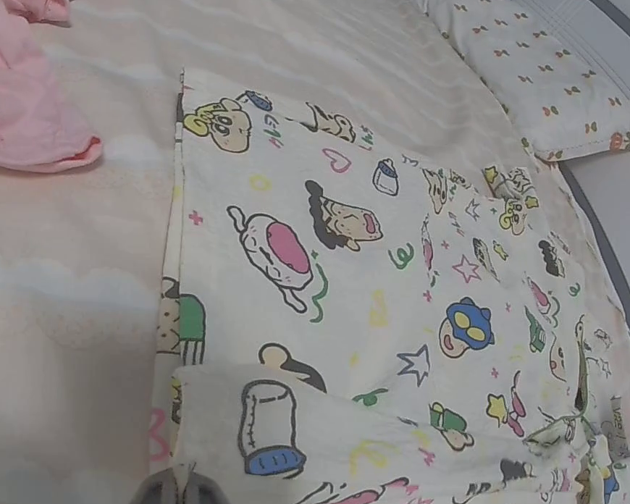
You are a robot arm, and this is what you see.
Of pixel [109, 169] and pixel [47, 275], the shallower in depth is pixel [47, 275].
Ranking pixel [83, 216] and pixel [228, 167] by depth, the farther comes out as pixel [228, 167].
Between pixel [310, 178] and pixel [313, 96], the one that comes first in depth is pixel [310, 178].
Taking depth into account, pixel [83, 216] and pixel [109, 169] are 3.2cm apart.
A straight line from pixel [310, 178] to pixel [47, 275] would be 16.0cm long.
Pixel [325, 189] appears at a camera distance of 23.7cm.
A string stretched from pixel [325, 189] to pixel [228, 167] would measure 6.8cm.
